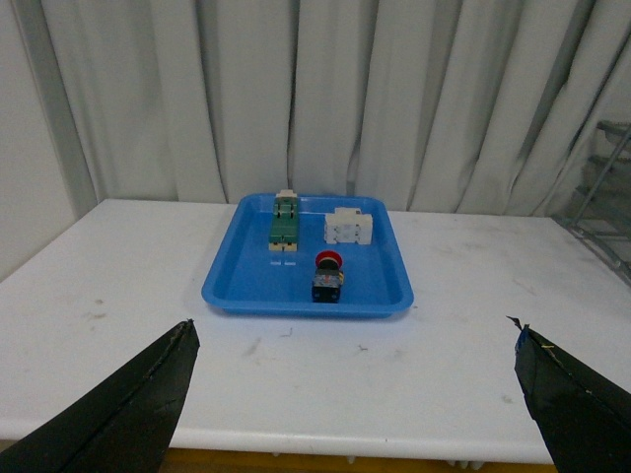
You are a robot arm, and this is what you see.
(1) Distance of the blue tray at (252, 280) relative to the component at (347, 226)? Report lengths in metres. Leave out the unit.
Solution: 0.176
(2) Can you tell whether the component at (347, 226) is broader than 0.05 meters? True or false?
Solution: true
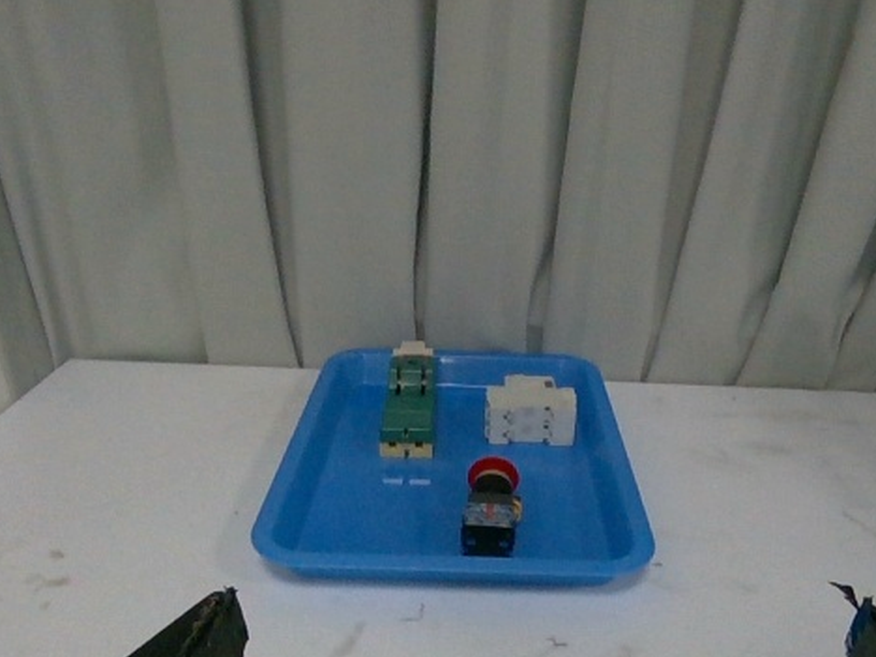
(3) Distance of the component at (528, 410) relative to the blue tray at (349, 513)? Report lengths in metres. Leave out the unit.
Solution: 0.176
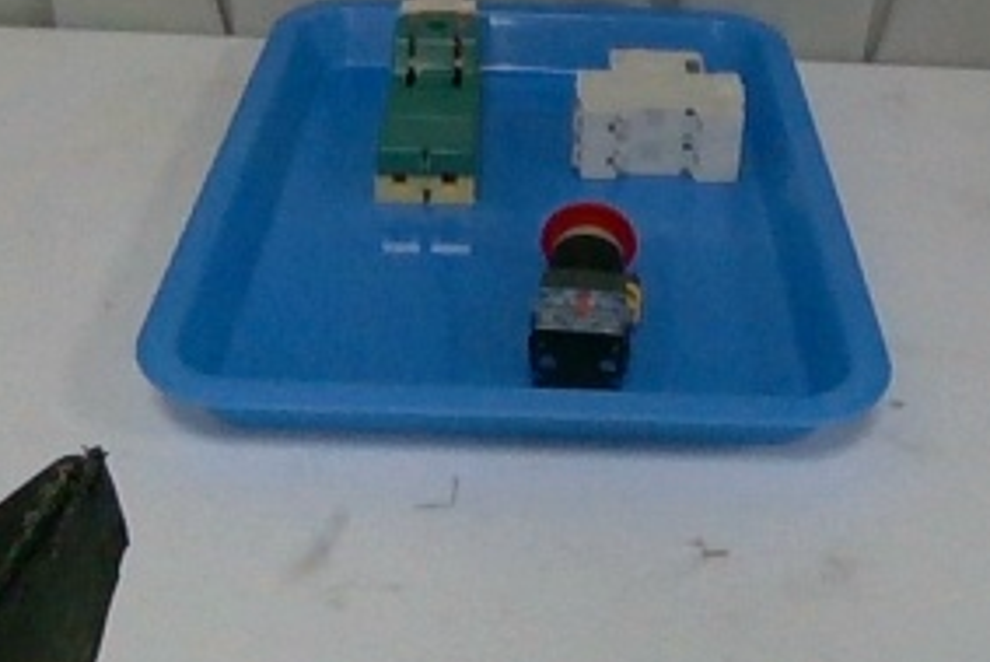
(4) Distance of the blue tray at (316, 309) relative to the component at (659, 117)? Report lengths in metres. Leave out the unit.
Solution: 0.179
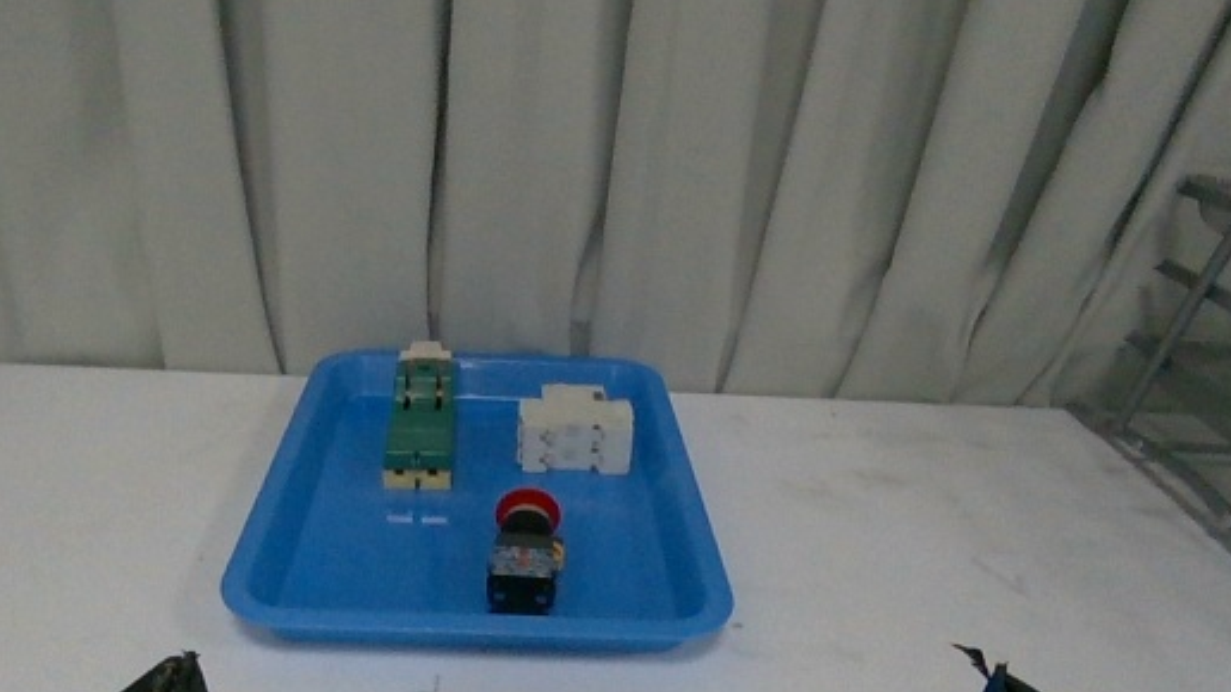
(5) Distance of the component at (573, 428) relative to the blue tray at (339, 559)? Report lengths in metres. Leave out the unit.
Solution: 0.179
